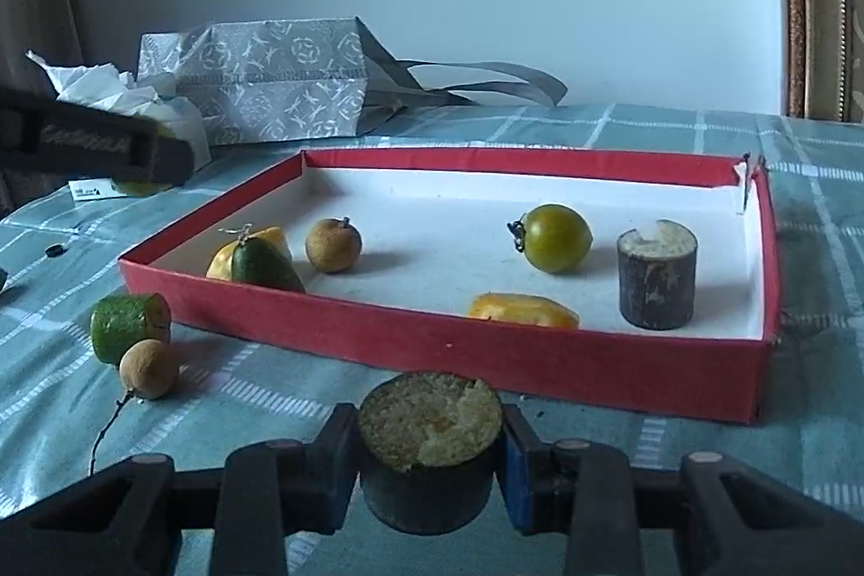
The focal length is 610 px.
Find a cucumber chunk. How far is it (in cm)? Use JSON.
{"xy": [126, 326], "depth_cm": 25.9}
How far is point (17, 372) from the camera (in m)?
0.277
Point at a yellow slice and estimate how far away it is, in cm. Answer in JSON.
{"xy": [523, 310], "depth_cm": 21.7}
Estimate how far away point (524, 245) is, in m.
0.294
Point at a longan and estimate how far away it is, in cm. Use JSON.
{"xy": [149, 369], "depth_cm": 23.9}
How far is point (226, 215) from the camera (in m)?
0.384
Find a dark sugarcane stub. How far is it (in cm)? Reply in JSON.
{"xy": [429, 453], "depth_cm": 11.4}
